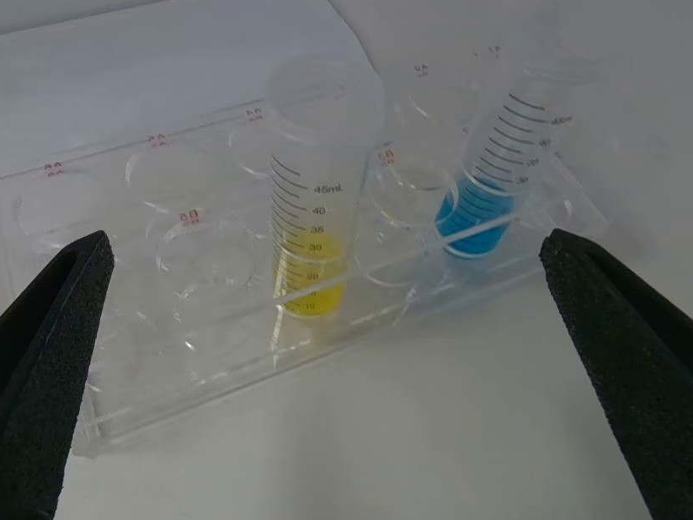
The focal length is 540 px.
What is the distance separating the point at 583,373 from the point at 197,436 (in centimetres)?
16.7

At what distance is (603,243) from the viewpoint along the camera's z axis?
0.948 feet

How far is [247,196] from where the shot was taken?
267 millimetres

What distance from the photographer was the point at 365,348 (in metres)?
0.239

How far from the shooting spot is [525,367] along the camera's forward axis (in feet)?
0.807

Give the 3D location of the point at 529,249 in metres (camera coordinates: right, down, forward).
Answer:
(0.089, -0.005, 0.278)

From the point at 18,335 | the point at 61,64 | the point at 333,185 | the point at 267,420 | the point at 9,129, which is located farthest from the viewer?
the point at 61,64

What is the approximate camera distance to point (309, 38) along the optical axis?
1.098 ft

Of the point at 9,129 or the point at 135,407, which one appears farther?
the point at 9,129

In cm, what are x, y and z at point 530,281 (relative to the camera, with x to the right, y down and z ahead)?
(8.6, 1.1, 26.9)

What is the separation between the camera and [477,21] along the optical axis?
14.50 inches

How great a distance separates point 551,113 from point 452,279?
109 mm

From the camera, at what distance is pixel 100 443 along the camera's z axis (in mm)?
199

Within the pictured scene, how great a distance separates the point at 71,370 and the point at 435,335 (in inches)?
7.10

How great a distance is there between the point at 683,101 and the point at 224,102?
281mm

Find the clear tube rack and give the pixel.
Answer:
(40, 219)

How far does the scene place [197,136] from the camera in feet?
0.930

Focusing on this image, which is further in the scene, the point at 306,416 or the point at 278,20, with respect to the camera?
the point at 278,20
